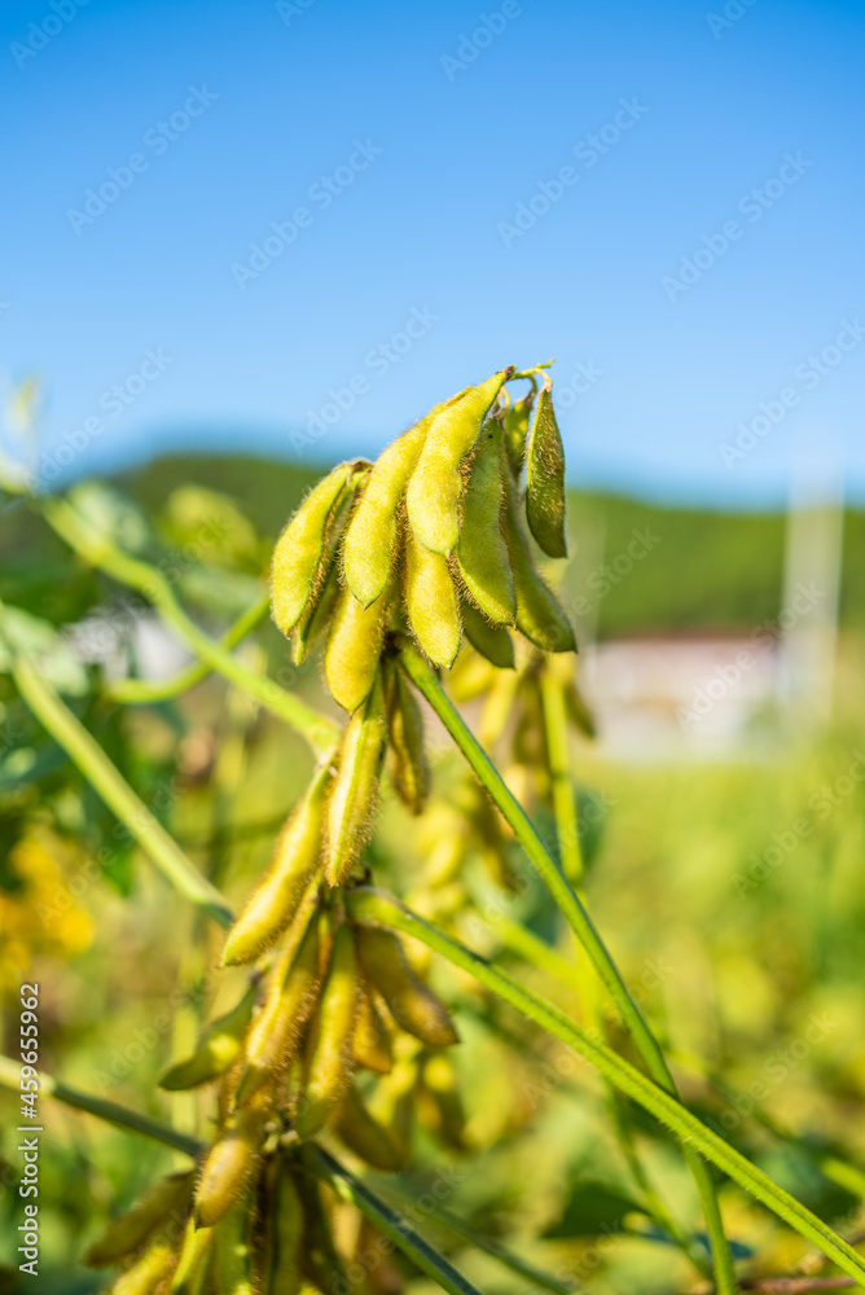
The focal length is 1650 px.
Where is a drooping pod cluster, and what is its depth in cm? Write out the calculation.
Position in the image: (431, 543)
Opposite edges: (294, 654), (558, 434)
Apparent size = √((558 − 294)² + (654 − 434)²) = 344 px
True size ≈ 7.0 cm
Distance = focal length × true size / apparent size = 1650 × 7.0 / 344 = 33.6 cm
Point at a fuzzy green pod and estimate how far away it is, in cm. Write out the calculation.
Position in the image: (354, 788)
Opposite edges: (333, 883), (380, 671)
Apparent size = √((380 − 333)² + (883 − 671)²) = 217 px
True size ≈ 4.4 cm
Distance = focal length × true size / apparent size = 1650 × 4.4 / 217 = 33.5 cm
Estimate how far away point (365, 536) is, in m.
0.33
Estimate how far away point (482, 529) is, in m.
0.33
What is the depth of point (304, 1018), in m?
0.35
